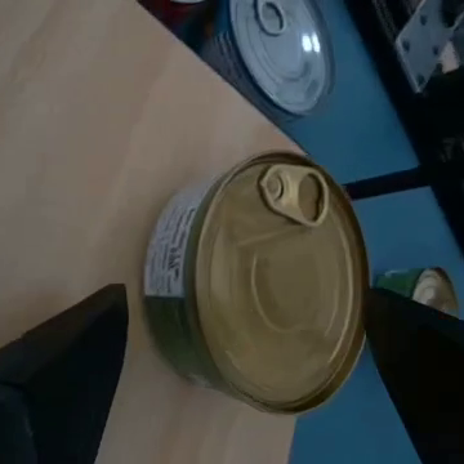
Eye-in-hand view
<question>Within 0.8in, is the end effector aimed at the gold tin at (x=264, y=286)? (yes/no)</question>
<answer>yes</answer>
